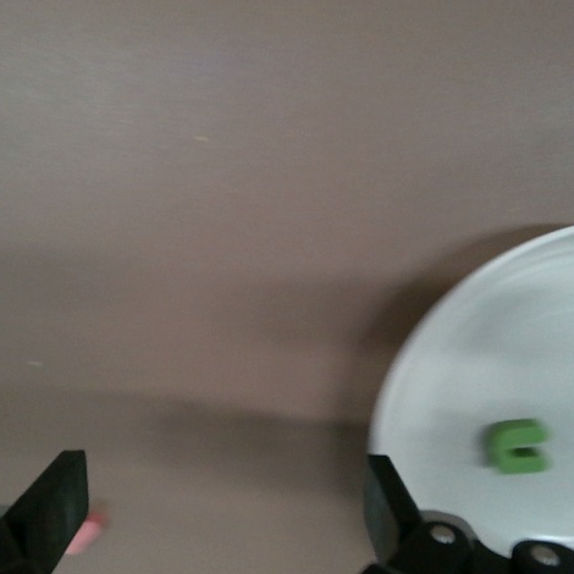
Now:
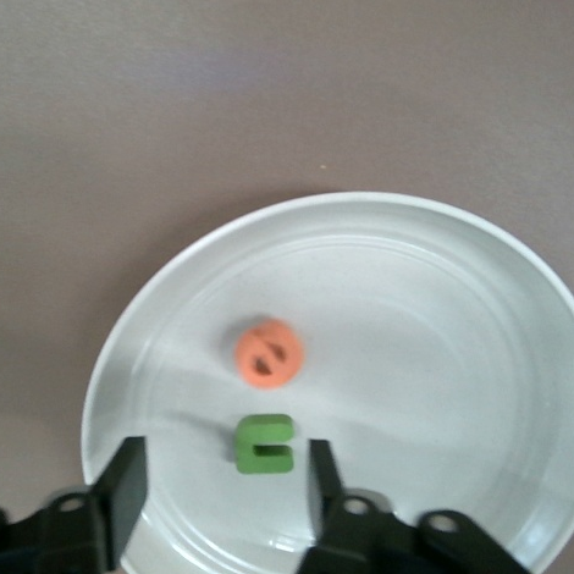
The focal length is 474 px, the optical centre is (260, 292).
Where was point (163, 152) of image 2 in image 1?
[384, 227]
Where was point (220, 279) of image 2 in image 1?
[459, 317]
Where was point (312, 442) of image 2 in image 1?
on the gripper
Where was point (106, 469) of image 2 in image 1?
on the gripper
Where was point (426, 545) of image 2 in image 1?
on the gripper
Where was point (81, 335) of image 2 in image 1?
[342, 389]
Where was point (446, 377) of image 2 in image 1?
out of view
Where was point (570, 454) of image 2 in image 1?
out of view
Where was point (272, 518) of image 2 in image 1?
[537, 513]
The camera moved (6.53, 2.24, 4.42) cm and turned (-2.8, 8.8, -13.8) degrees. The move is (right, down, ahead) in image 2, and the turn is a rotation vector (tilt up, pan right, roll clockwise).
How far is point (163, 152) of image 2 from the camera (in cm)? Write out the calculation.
In image 1: (384, 227)
Lens distortion: small
Corrected for the turn = (384, 227) rotated by (2.8, -8.8, 13.8) degrees = (324, 228)
Parallax in x = 324 - 163 = 161 px
Pixels from centre = 324 - 260 = 64 px
Depth = (focal length * move right - pixels from centre * move ahead) / parallax = (474 * 6.53 - 64 * 4.42) / 161 = (3095.22 - 282.88) / 161 = 2812.34 / 161 = 17.5 cm
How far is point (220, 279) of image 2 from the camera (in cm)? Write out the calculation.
In image 1: (459, 317)
Lens distortion: small
Corrected for the turn = (459, 317) rotated by (2.8, -8.8, 13.8) degrees = (370, 329)
Parallax in x = 370 - 220 = 150 px
Pixels from centre = 370 - 260 = 110 px
Depth = (focal length * move right - pixels from centre * move ahead) / parallax = (474 * 6.53 - 110 * 4.42) / 150 = (3095.22 - 486.2) / 150 = 2609.02 / 150 = 17.4 cm
